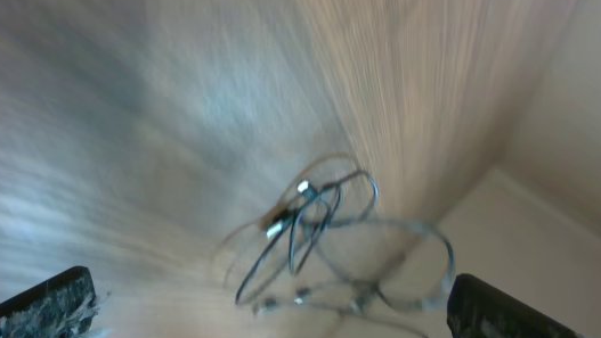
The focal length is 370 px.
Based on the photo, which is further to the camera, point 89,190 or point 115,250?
point 115,250

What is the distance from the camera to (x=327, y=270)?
0.507 metres

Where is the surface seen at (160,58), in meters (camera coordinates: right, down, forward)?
(-0.052, -0.041, 0.132)

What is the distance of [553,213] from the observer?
0.986m

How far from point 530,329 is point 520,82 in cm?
60.3

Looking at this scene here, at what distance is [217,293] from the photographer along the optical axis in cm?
30.4

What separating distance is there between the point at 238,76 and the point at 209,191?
0.072 m

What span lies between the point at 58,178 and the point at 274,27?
107mm

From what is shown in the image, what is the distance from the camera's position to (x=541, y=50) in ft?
1.757

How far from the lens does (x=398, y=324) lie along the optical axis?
986 millimetres

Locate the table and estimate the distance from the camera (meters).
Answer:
(139, 87), 0.134 meters

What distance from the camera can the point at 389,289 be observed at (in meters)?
1.021

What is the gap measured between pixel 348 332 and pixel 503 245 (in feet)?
1.519

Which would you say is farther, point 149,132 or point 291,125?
point 291,125

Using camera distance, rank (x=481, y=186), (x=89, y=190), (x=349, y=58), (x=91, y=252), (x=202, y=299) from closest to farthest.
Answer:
(x=89, y=190) < (x=91, y=252) < (x=349, y=58) < (x=202, y=299) < (x=481, y=186)

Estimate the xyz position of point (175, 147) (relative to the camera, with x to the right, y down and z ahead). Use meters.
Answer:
(-0.058, -0.010, 0.166)

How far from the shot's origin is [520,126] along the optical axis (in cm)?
82.0

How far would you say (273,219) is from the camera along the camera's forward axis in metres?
0.288

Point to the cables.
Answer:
[327,235]
